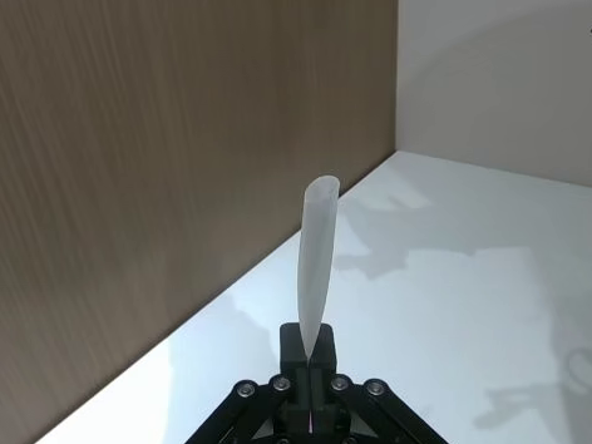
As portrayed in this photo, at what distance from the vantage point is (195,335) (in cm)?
50.3

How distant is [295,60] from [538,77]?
0.33 meters

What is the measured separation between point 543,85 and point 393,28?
0.22m

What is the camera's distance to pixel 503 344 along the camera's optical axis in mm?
456

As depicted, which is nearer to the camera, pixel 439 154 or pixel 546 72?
pixel 546 72

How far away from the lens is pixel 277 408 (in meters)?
0.15

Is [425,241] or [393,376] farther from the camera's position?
[425,241]

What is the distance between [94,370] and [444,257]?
39.4cm

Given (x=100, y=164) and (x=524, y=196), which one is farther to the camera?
(x=524, y=196)

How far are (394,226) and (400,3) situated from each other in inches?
12.85

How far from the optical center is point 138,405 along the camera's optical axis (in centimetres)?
43.4

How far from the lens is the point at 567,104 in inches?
25.60

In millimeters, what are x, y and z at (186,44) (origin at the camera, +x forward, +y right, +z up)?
(437, -97, 157)

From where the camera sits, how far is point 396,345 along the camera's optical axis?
46.6 centimetres

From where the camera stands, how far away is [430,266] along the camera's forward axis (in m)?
0.57

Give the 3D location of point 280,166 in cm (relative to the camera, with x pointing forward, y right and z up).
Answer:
(60.0, -1.9, 6.7)

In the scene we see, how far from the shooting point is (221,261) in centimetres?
55.5
